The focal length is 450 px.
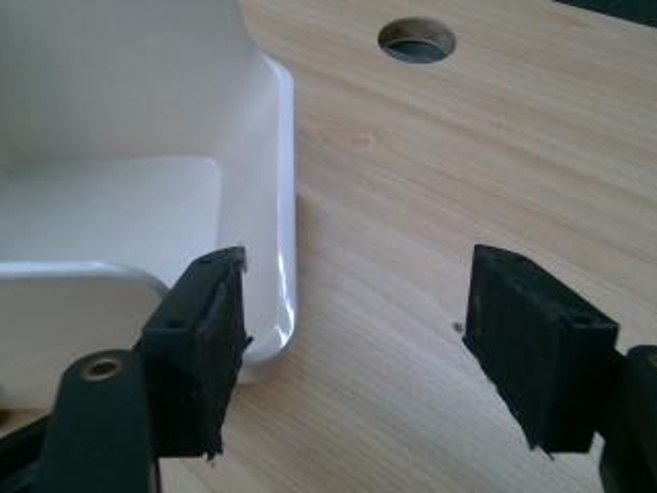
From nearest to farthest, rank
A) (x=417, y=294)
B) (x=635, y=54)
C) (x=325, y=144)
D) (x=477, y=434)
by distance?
(x=477, y=434) → (x=417, y=294) → (x=325, y=144) → (x=635, y=54)

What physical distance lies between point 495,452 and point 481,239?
0.096 meters

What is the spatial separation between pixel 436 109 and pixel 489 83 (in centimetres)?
4.3

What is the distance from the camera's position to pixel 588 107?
0.880 ft

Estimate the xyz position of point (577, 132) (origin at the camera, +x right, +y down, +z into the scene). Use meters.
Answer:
(0.142, -0.065, 0.257)

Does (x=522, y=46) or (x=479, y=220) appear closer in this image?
(x=479, y=220)

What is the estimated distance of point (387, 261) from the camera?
0.697ft

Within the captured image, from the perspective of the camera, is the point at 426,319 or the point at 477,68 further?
the point at 477,68

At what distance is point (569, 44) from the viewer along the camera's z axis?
0.985 ft

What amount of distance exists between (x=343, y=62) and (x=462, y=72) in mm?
76

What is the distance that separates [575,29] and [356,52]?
154mm

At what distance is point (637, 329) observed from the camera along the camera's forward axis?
196 mm

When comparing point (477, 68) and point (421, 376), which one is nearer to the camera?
point (421, 376)

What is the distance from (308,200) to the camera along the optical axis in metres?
0.231

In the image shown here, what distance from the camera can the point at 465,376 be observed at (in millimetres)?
185

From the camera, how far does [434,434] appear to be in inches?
6.83

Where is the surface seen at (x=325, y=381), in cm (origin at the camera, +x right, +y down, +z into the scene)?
(-0.1, 5.5, 18.4)

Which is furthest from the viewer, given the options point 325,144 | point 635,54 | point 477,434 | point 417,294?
point 635,54

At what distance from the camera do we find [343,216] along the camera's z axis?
0.225 meters

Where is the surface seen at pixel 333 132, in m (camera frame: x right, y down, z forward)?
(0.003, -0.065, 0.255)

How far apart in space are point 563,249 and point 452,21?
0.187 metres

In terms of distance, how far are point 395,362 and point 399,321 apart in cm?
1.9

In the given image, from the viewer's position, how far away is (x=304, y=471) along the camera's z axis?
167mm
